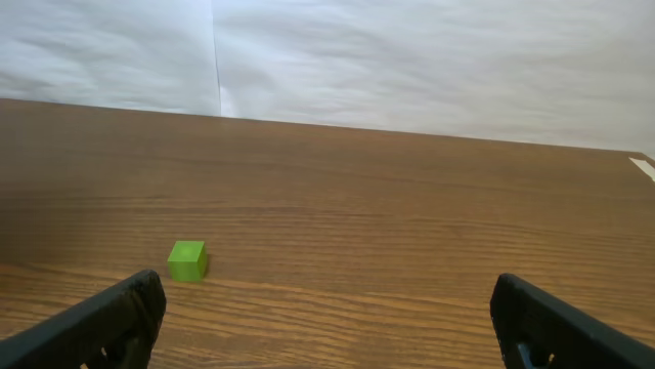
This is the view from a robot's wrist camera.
> If the end effector travels 9.2 cm straight along where it's pointed, does it stop short of the green cube located at (187, 259)?
Yes.
> In this picture, the green cube located at (187, 259) is left of the gripper or right?
left
